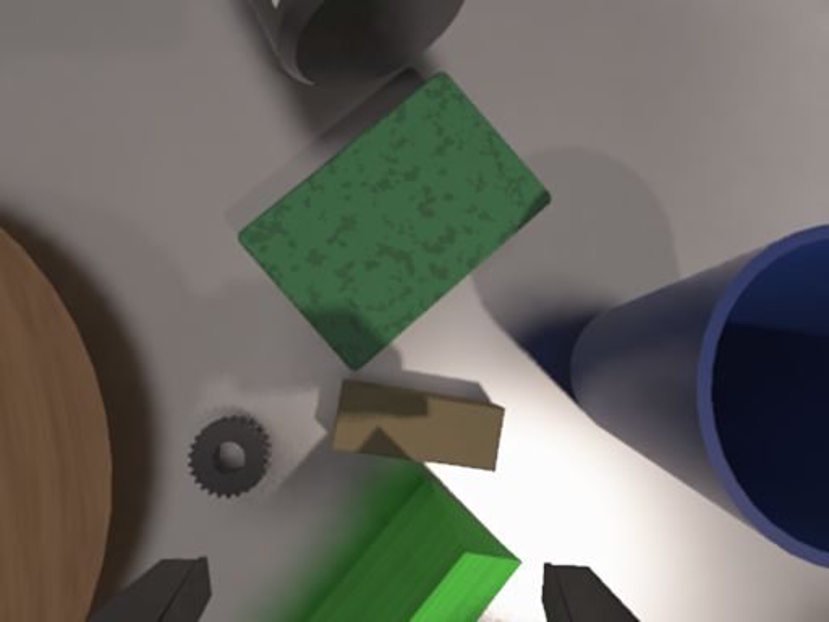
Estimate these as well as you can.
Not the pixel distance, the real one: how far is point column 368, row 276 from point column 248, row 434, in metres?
0.066 m
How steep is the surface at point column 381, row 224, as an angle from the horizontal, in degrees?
0 degrees
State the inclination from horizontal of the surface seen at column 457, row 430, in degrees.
0 degrees
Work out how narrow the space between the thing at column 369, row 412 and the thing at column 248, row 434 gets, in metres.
0.021 m
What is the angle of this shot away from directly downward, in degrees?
7 degrees
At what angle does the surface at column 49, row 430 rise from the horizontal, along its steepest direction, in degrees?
22 degrees
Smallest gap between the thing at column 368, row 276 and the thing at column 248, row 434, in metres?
0.036 m
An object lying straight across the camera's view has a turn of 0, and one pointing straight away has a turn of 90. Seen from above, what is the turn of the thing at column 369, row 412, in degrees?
9 degrees
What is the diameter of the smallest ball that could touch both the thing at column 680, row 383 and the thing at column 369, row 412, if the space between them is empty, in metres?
0.028 m
